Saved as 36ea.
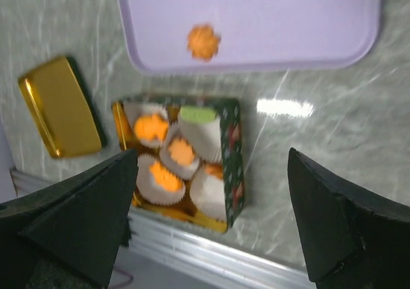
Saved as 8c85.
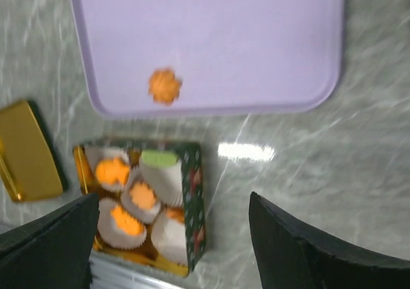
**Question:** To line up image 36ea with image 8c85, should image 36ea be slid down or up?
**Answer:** Down.

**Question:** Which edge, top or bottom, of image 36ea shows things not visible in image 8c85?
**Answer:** Bottom.

